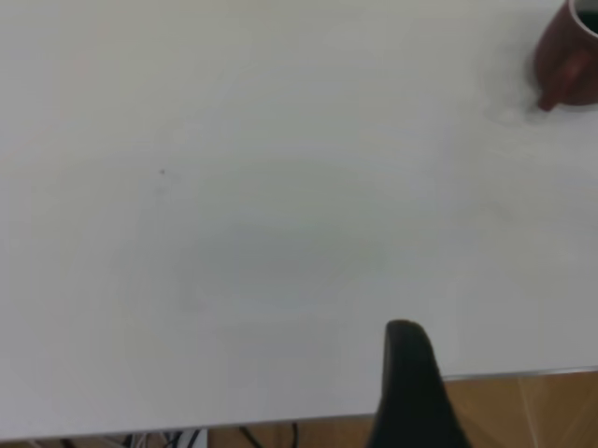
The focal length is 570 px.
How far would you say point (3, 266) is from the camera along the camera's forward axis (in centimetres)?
50.6

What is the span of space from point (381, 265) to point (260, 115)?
0.197 m

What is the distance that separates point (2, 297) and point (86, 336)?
84 millimetres

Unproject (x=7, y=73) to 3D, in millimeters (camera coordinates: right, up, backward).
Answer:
(-307, 163, -597)

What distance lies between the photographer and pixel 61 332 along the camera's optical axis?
18.94 inches

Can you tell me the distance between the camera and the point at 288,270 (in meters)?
0.504

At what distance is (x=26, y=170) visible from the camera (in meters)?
0.547

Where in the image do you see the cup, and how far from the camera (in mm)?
(567, 61), 516 mm

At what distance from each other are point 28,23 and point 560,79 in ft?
1.791

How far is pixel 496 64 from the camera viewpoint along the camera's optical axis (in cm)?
59.7

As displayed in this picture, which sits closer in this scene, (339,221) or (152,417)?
(152,417)

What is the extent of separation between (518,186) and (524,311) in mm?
122

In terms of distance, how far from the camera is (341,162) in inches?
21.63

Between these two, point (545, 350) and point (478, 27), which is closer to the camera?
point (545, 350)

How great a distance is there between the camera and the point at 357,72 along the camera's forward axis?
1.952ft

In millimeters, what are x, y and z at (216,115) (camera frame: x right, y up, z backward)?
(-89, 116, -573)

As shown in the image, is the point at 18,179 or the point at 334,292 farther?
the point at 18,179

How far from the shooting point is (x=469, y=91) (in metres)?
0.584
